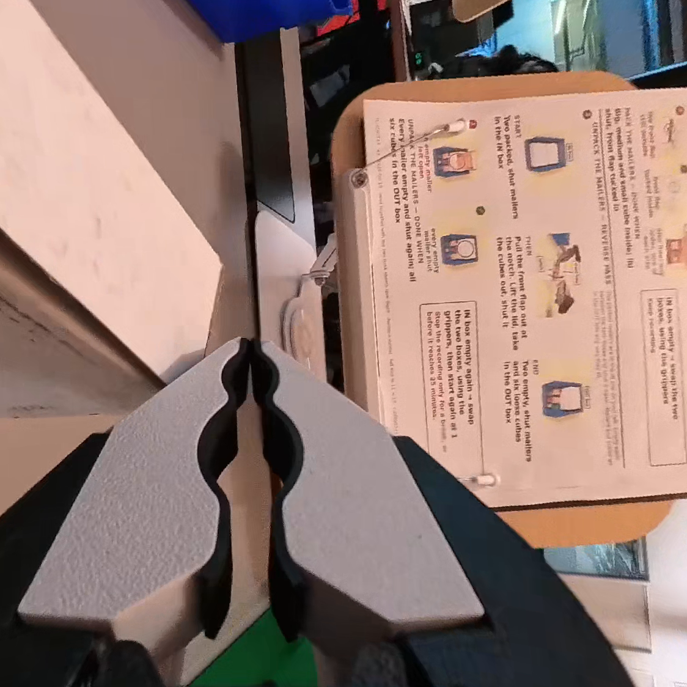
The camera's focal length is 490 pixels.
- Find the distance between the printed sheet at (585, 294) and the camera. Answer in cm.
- 40.6 cm.
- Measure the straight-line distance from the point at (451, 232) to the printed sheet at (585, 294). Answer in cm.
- 10.9 cm.
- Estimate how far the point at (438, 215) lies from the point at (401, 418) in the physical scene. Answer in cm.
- 15.0 cm.
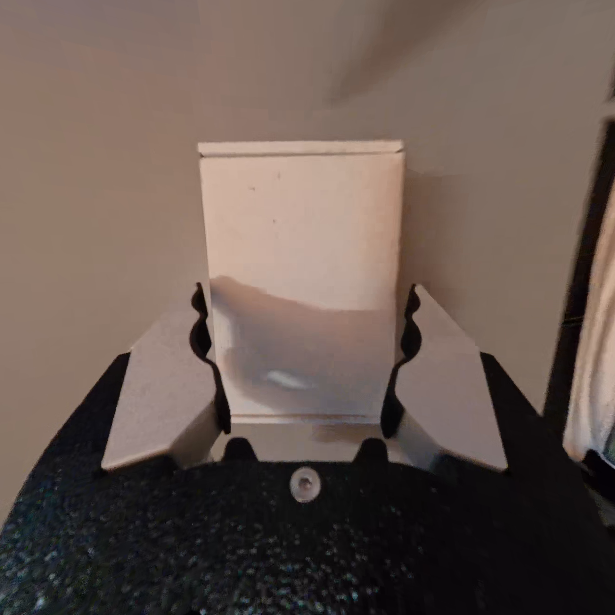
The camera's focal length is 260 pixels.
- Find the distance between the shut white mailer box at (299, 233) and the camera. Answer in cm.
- 13.6 cm.
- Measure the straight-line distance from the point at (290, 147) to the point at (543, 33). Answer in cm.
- 18.4 cm.
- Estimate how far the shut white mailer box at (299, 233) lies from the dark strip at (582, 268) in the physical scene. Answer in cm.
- 25.5 cm.
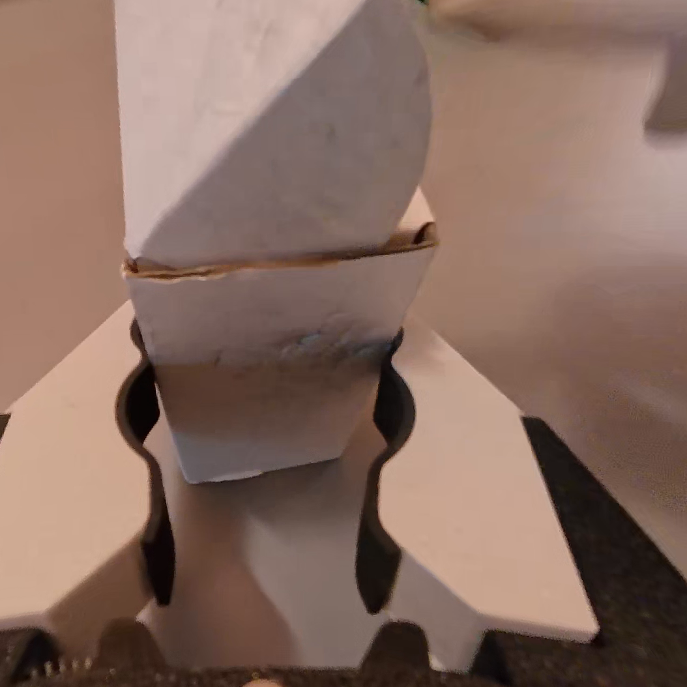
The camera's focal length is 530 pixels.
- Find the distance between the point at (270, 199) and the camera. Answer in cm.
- 7.2 cm.
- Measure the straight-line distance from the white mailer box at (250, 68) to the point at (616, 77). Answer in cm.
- 33.4 cm.
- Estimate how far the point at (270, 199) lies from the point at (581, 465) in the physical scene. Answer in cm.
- 6.4 cm.
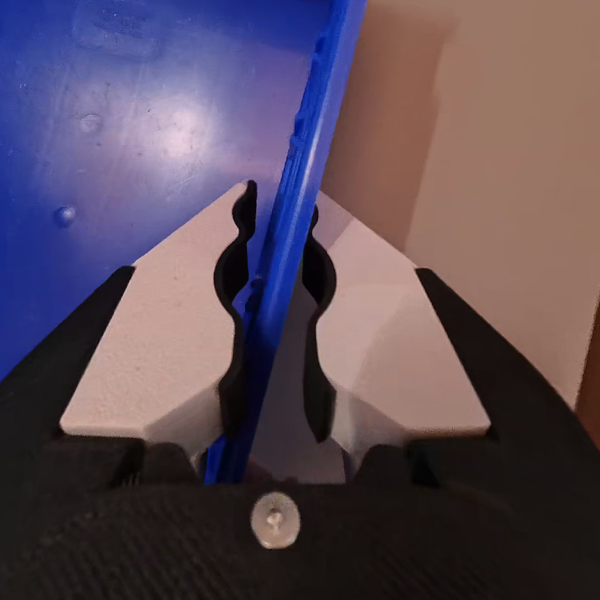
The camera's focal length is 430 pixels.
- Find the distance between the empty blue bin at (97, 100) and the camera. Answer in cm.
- 17.4 cm.
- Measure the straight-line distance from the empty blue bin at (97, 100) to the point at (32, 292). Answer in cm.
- 9.2 cm.
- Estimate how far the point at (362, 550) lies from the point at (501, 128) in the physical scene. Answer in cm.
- 18.4 cm.
